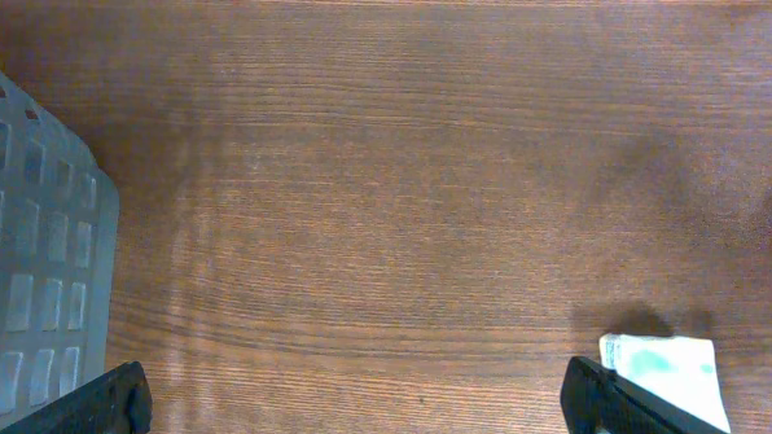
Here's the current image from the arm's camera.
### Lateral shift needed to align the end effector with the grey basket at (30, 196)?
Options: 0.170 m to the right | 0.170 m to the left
0.170 m to the left

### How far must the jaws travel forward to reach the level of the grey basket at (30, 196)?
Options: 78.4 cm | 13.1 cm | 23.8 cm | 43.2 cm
13.1 cm

